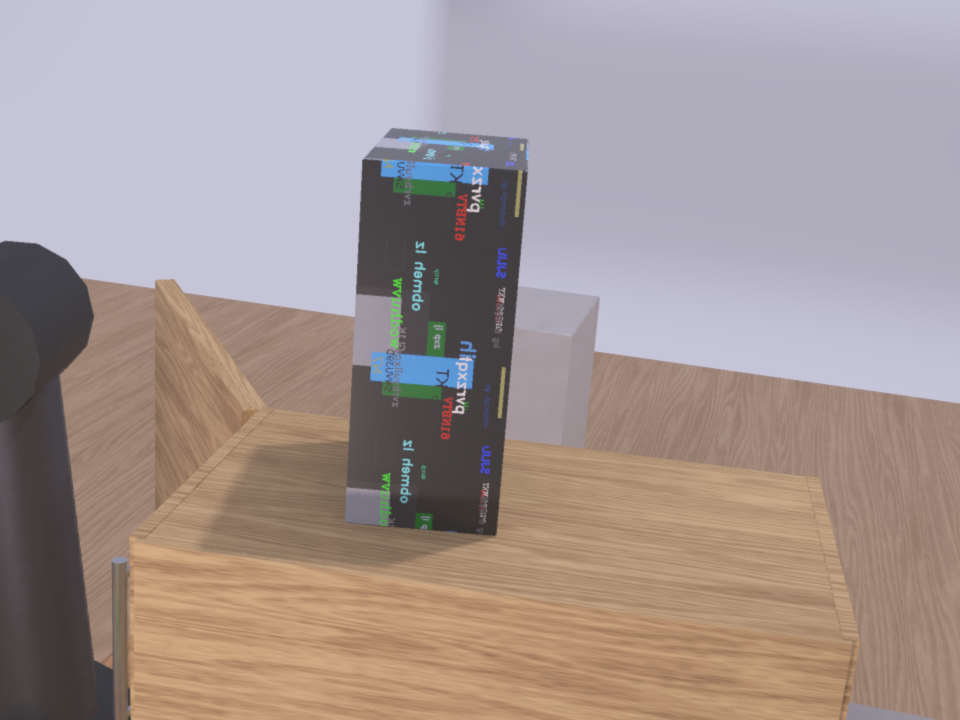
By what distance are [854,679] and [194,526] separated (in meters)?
2.466

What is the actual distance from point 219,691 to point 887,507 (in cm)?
341.1

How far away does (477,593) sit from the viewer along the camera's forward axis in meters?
0.488

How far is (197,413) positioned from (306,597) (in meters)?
0.303

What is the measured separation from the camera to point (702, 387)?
15.199 ft

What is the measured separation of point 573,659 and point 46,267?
0.597m

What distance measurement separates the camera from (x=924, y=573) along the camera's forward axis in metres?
3.261

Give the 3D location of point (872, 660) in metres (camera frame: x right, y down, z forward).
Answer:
(0.867, 0.663, 2.811)

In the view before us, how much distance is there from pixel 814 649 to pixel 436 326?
0.190 meters

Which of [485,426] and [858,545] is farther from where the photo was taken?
[858,545]

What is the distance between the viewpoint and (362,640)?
0.501 metres

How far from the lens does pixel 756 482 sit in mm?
617

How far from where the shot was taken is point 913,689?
8.876 feet

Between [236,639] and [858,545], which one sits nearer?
[236,639]

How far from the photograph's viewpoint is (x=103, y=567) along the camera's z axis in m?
2.956

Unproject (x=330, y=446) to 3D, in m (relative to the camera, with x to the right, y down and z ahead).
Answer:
(-0.073, 0.042, 0.620)

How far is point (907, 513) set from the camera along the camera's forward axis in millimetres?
3636

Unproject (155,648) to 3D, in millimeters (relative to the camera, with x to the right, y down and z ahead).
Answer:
(-132, 117, 518)

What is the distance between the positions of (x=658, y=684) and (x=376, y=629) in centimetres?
11.1

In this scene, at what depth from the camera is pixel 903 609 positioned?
3.059 metres
